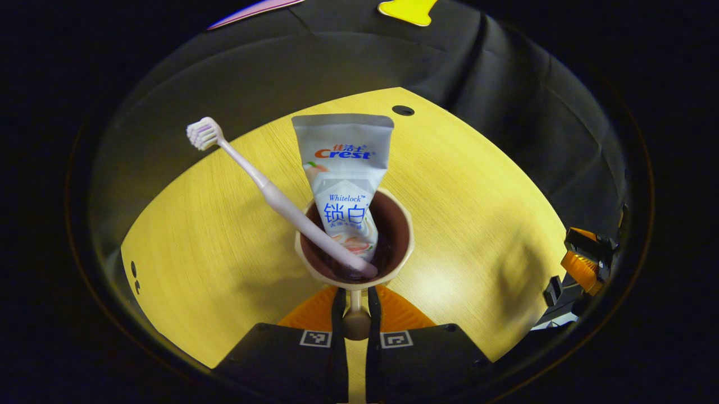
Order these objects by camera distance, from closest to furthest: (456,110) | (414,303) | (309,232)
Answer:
(309,232) < (414,303) < (456,110)

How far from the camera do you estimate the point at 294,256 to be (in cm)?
20.8

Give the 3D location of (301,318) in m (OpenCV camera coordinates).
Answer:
(-0.033, 0.075, 0.082)

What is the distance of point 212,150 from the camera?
0.268m

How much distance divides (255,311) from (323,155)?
231 mm

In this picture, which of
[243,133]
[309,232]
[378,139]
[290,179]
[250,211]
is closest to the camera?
[378,139]

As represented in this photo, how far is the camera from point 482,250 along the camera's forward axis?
214 millimetres

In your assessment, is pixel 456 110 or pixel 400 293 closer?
pixel 400 293

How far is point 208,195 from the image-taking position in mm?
233

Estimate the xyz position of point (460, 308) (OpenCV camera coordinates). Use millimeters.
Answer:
(136, 156, 174)

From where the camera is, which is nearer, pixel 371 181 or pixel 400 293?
pixel 371 181

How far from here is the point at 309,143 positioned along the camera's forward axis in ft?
0.266

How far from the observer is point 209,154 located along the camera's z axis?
0.886ft

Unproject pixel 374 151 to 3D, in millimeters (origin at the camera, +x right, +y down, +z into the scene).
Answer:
(8, -30, 84)

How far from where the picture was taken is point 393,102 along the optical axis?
1.247 feet

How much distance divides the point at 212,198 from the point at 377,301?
0.303 meters

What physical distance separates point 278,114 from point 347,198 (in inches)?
13.22

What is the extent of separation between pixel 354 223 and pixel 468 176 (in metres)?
0.276

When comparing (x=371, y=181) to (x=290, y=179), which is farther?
(x=290, y=179)

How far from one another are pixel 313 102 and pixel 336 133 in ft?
1.138

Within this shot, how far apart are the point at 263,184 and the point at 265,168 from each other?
218 millimetres

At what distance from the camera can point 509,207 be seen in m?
0.248

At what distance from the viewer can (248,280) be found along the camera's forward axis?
18.4cm
